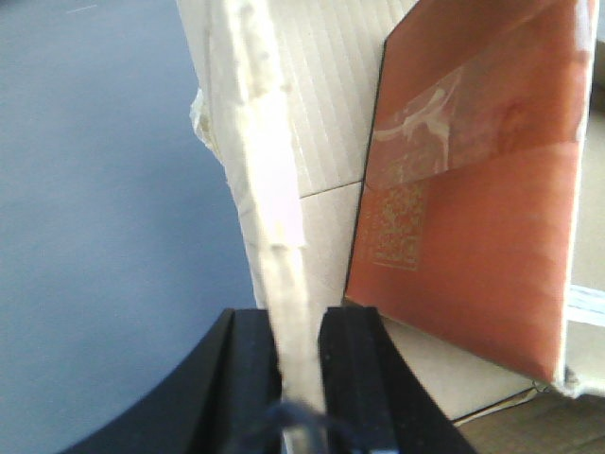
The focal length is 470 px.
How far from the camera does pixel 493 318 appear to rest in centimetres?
14.6

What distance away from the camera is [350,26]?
280 mm

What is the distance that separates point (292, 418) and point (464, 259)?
0.343ft

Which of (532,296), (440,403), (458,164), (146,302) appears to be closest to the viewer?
(532,296)

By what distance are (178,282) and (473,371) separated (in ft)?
1.124

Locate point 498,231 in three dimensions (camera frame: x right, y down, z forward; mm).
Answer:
(66, 8, 151)

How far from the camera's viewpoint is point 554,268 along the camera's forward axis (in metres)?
0.131

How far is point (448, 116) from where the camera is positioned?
194mm

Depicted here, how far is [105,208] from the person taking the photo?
21.86 inches

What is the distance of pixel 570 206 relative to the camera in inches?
5.23

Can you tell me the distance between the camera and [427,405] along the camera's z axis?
0.252ft

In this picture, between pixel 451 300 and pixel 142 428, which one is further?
pixel 451 300

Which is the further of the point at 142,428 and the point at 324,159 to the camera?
the point at 324,159

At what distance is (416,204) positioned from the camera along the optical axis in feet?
0.661

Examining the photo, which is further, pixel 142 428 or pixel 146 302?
pixel 146 302

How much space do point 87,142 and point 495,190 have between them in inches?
21.68

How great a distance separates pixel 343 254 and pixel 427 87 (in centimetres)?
10.5

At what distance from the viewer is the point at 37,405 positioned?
18.35 inches

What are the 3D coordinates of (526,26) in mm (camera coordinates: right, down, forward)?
(80, -61, 161)

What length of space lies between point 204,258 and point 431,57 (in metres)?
0.378

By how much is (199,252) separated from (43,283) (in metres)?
0.167

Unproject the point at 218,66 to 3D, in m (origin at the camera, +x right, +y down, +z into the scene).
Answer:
(-0.016, -0.031, 0.105)

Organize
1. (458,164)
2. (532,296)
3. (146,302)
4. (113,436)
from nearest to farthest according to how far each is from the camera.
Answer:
(113,436) → (532,296) → (458,164) → (146,302)
